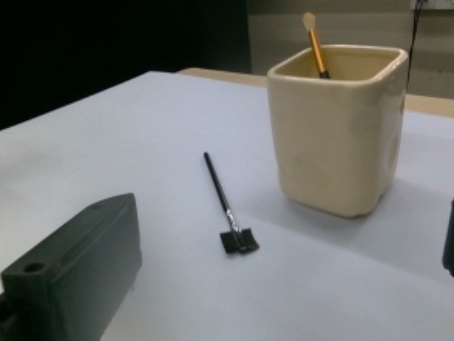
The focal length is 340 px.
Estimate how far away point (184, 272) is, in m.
0.239
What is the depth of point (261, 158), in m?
0.354
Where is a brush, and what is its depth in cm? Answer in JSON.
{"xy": [309, 17], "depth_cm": 26.3}
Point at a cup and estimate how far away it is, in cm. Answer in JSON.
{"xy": [335, 116], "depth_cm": 20.9}
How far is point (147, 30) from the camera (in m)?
1.004
